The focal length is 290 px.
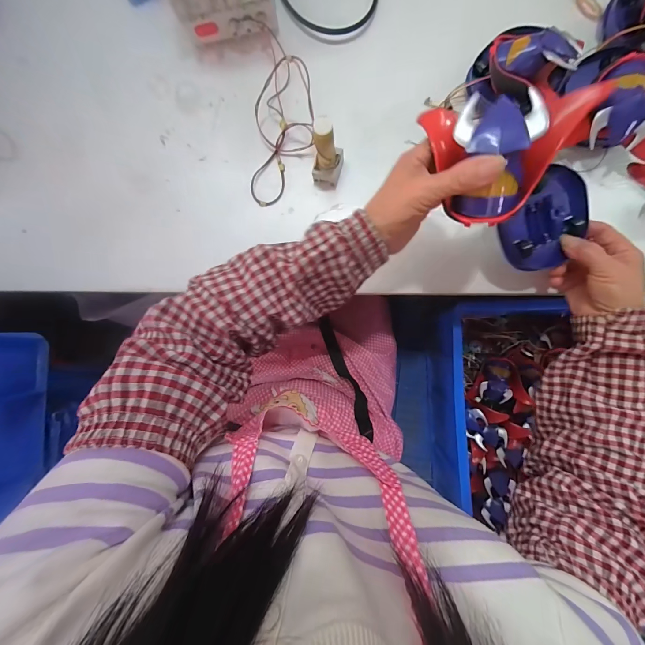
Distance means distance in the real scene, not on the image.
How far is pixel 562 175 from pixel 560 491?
1.094 ft

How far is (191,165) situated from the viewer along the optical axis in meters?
0.42

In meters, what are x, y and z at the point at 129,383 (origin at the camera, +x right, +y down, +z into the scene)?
(-0.141, 0.044, 0.214)

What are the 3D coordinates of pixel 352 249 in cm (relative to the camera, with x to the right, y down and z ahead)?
(2.7, -6.6, 26.9)

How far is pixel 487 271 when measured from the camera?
15.57 inches

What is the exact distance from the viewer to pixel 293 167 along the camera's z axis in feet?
1.36

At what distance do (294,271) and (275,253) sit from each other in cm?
2.9

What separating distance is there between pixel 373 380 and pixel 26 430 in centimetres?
54.7

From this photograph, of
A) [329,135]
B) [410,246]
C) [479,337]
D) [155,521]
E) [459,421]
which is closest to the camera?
[155,521]

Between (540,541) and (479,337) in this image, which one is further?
(479,337)

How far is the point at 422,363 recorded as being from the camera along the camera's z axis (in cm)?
73.5

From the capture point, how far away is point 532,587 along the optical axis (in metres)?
0.21

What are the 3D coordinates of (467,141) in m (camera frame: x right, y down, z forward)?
(0.112, -0.140, 0.228)

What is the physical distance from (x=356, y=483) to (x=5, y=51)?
0.85m

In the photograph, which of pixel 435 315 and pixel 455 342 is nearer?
pixel 455 342

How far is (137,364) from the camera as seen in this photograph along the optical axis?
220mm

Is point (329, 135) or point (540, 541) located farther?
point (329, 135)

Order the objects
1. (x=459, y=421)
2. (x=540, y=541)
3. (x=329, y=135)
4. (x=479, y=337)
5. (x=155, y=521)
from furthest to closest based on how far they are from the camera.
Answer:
(x=479, y=337)
(x=459, y=421)
(x=329, y=135)
(x=540, y=541)
(x=155, y=521)

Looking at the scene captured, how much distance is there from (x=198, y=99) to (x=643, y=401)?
2.195 ft

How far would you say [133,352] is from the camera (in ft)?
0.76

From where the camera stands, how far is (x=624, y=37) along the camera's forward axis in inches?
14.10

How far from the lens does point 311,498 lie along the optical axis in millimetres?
221

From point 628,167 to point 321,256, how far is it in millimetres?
434
